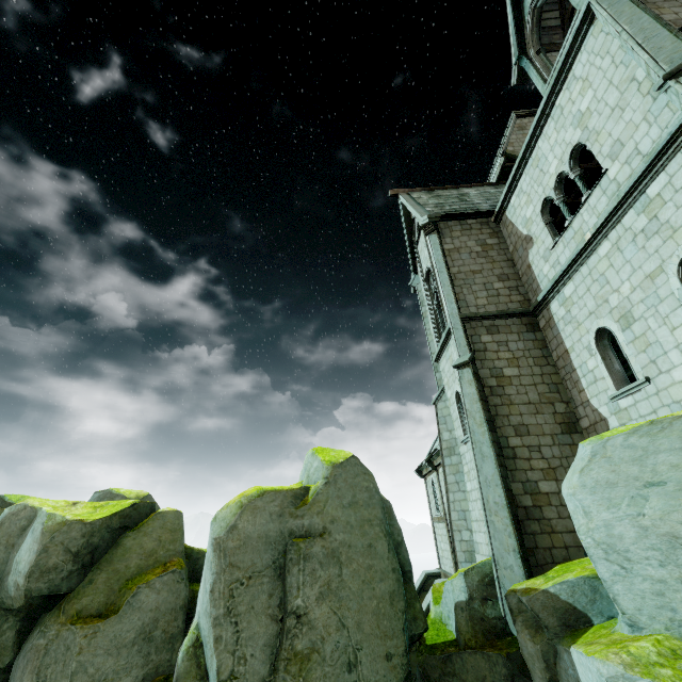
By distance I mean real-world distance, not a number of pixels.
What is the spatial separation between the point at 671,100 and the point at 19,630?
18.6m

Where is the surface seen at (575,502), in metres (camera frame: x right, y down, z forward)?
(4.28, 2.94, 6.21)

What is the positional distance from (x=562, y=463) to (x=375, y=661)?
26.3ft

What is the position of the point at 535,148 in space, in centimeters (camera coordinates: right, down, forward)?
(723, -715, 1268)

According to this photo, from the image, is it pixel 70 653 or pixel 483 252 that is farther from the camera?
pixel 483 252

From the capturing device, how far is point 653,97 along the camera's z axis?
26.1 ft

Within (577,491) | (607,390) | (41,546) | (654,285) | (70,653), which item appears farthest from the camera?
(607,390)

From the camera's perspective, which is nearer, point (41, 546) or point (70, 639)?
point (70, 639)

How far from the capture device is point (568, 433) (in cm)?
1131

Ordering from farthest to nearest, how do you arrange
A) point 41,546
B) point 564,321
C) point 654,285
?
point 564,321, point 654,285, point 41,546

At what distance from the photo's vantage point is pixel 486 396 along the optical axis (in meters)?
12.0

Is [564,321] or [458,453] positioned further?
[458,453]

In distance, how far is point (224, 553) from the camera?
6695 millimetres

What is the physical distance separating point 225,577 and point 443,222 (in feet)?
51.8

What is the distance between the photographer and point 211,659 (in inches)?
240

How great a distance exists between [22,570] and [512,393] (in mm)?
14033

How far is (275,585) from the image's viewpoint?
682 cm

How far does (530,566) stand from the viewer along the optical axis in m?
9.29

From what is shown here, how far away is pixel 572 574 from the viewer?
6.95 meters

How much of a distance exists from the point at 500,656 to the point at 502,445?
5.33m

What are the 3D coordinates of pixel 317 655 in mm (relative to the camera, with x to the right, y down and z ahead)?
(-432, 5674, 6145)

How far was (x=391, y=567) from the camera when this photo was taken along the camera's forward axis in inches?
302

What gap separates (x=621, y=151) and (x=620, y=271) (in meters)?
3.09
